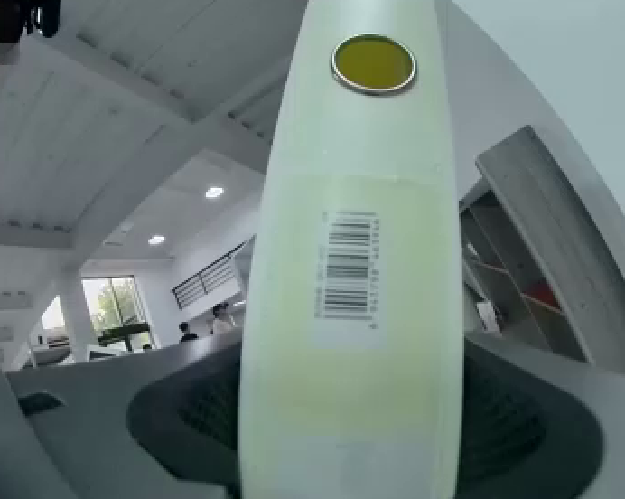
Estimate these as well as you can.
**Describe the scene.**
A pale yellow-green object with a barcode and a round, silver-rimmed olive-yellow spot fills the middle of a wide-angle view, in front of dark gripper parts. Behind it is a bright indoor space with a white ceiling, round lights, a railing and a window. A couple of people are visible in the background on the left, and a grey shelving unit stands on the right.

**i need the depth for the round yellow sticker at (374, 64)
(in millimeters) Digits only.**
85

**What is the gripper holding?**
It appears to be holding a pale yellow-green object with a barcode on it.

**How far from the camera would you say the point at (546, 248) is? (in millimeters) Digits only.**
378

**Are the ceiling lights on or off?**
On

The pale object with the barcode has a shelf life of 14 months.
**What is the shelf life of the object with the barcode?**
14 months

